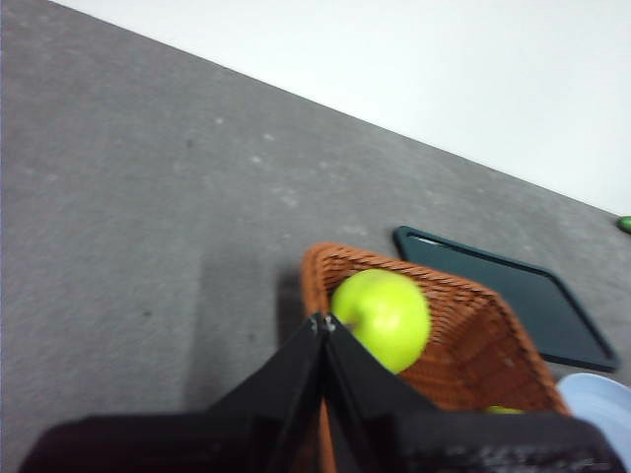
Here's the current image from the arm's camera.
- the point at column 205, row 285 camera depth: 34.4 cm
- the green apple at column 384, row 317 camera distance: 28.0 cm
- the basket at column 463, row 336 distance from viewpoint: 39.0 cm
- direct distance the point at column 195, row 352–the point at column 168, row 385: 3.0 cm
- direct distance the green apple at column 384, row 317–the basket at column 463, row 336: 14.3 cm
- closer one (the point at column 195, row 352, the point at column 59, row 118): the point at column 195, row 352
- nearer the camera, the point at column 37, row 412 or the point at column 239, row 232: the point at column 37, row 412
